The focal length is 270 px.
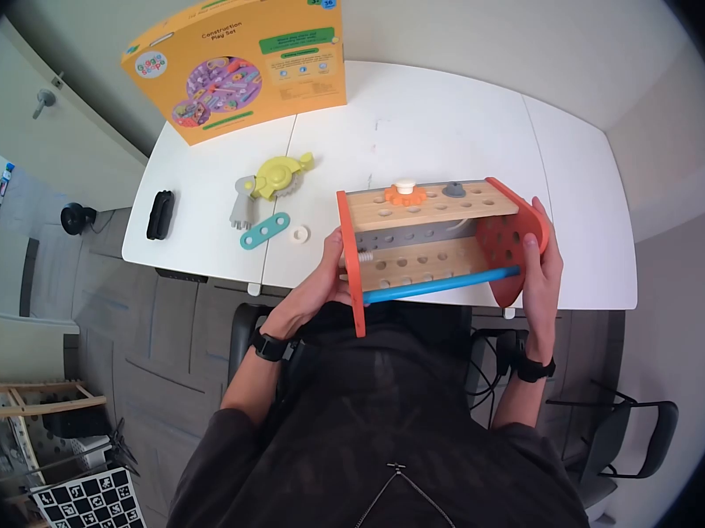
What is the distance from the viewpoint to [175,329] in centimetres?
116.7

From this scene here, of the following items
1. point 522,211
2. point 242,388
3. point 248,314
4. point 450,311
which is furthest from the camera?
point 450,311

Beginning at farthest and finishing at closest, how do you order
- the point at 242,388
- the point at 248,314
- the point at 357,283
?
1. the point at 248,314
2. the point at 242,388
3. the point at 357,283

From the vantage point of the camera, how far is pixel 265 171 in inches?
18.69

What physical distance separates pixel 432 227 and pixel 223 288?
1.10 metres

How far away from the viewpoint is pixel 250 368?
1.157ft

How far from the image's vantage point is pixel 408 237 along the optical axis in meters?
0.45

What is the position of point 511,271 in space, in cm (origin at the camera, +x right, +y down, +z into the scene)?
(22.2, 1.1, 33.0)

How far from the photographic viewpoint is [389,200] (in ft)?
1.09

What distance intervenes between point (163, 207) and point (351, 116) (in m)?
0.47

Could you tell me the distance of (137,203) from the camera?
0.51m

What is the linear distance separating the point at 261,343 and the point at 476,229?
0.40 meters

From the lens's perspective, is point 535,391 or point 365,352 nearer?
point 535,391

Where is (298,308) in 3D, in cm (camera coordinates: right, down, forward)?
(-7.0, 5.8, 34.7)

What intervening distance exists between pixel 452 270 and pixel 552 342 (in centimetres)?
20.3

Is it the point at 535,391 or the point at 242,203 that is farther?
the point at 242,203

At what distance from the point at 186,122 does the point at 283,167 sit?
0.27 meters

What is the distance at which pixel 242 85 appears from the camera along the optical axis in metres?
0.41

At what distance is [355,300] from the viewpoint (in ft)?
0.96

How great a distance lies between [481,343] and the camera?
0.61 meters

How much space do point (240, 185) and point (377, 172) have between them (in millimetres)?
267

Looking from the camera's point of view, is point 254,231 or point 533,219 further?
point 254,231

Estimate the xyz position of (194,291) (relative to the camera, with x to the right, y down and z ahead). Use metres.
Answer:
(-0.795, 0.142, 1.201)
